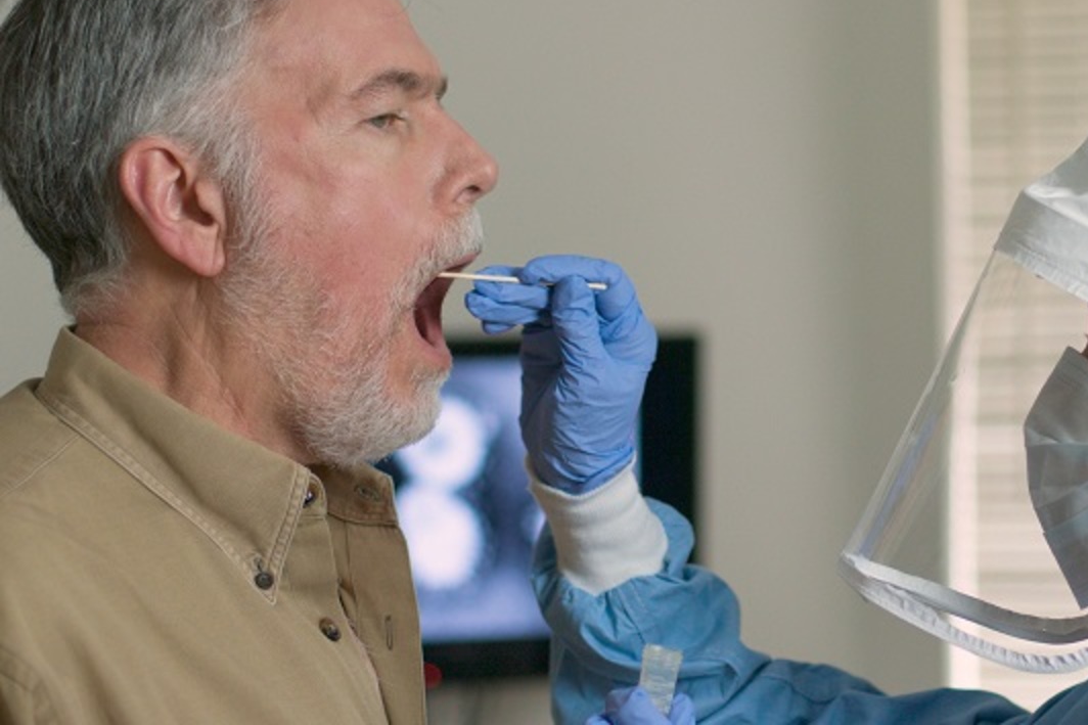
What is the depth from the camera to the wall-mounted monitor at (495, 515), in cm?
248.1
